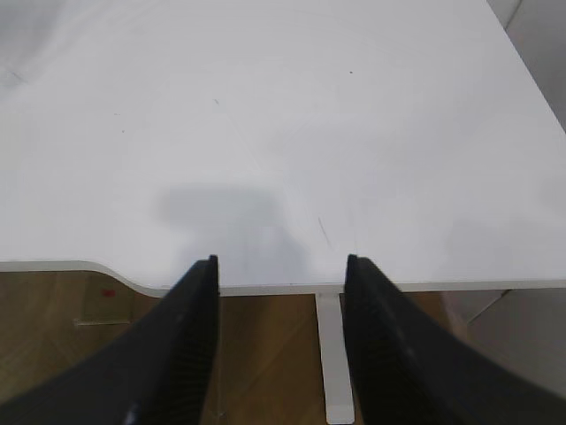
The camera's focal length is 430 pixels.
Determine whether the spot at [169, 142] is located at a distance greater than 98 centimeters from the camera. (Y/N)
N
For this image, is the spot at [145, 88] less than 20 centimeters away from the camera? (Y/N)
N
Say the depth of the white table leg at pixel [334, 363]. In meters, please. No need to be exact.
Its depth is about 1.07 meters.
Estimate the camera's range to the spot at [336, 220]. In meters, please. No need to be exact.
Roughly 0.37 meters.
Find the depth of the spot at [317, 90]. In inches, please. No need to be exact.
The depth is 18 inches.
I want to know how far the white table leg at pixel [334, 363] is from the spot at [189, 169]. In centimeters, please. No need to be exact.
Straight line: 83 centimeters.
